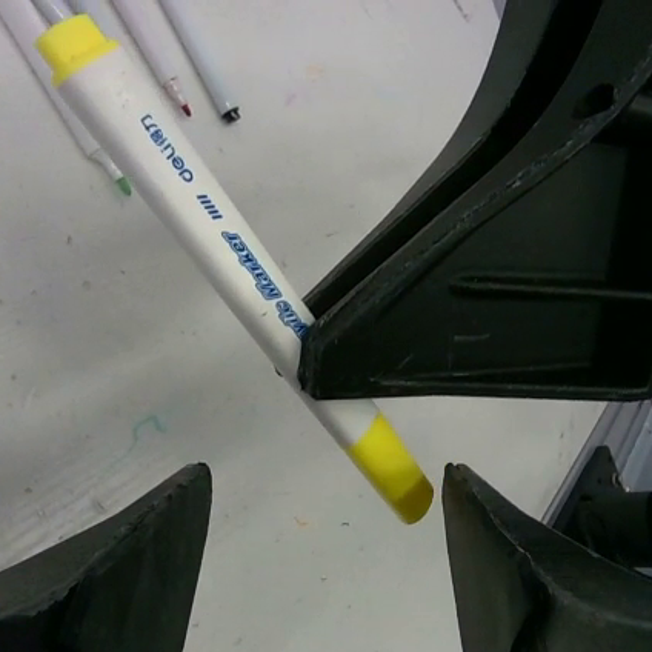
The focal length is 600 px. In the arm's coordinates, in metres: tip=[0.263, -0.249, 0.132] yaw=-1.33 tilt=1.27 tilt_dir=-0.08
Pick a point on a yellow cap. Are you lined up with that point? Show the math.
Yellow cap: pixel (73, 42)
Going straight down, the gripper lands at: (334, 472)
Offset right in the picture ≈ -0.081 m
Offset up in the picture ≈ 0.056 m
Picture right, in the arm's axes = (cos(yaw), sin(yaw)) = (cos(-1.33), sin(-1.33)) = (0.238, -0.971)
Picture up, in the arm's axes = (-sin(yaw), cos(yaw)) = (0.971, 0.238)
Move = offset right × picture right + offset up × picture up = -0.081 × (0.238, -0.971) + 0.056 × (0.971, 0.238) = (0.035, 0.092) m
Goal = tip + move = (0.263, -0.249) + (0.035, 0.092) = (0.298, -0.157) m
Distance to move = √(0.035² + 0.092²) = 0.098 m
Lined up (within 0.02 m)? 0.098 ≥ 0.02, so no
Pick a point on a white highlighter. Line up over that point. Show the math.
White highlighter: pixel (114, 99)
Going straight down, the gripper lands at: (334, 472)
Offset right in the picture ≈ -0.074 m
Offset up in the picture ≈ 0.050 m
Picture right, in the arm's axes = (cos(yaw), sin(yaw)) = (cos(-1.33), sin(-1.33)) = (0.238, -0.971)
Picture up, in the arm's axes = (-sin(yaw), cos(yaw)) = (0.971, 0.238)
Move = offset right × picture right + offset up × picture up = -0.074 × (0.238, -0.971) + 0.050 × (0.971, 0.238) = (0.031, 0.084) m
Goal = tip + move = (0.263, -0.249) + (0.031, 0.084) = (0.294, -0.165) m
Distance to move = √(0.031² + 0.084²) = 0.090 m
Lined up before moving (within 0.02 m)? 0.090 ≥ 0.02, so no
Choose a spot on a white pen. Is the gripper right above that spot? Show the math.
White pen: pixel (192, 46)
Going straight down, the gripper lands at: (334, 472)
Offset right in the picture ≈ 0.010 m (as if seen from straight overhead; perspective puts the point's pixel left of the landing spot)
Offset up in the picture ≈ 0.226 m
Picture right, in the arm's axes = (cos(yaw), sin(yaw)) = (cos(-1.33), sin(-1.33)) = (0.238, -0.971)
Picture up, in the arm's axes = (-sin(yaw), cos(yaw)) = (0.971, 0.238)
Move = offset right × picture right + offset up × picture up = 0.010 × (0.238, -0.971) + 0.226 × (0.971, 0.238) = (0.222, 0.044) m
Goal = tip + move = (0.263, -0.249) + (0.222, 0.044) = (0.485, -0.205) m
Distance to move = √(0.222² + 0.044²) = 0.226 m
Lined up (within 0.02 m)? 0.226 ≥ 0.02, so no
